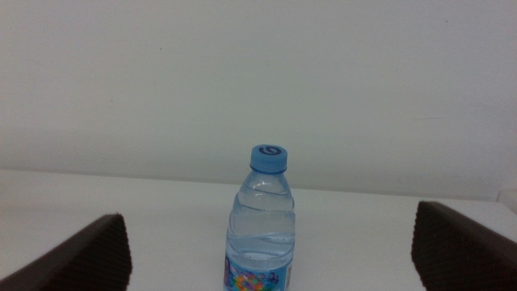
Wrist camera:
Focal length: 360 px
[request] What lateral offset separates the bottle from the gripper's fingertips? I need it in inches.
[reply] 0.1 to the left
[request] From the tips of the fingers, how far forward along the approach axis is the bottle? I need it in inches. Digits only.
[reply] 8.0
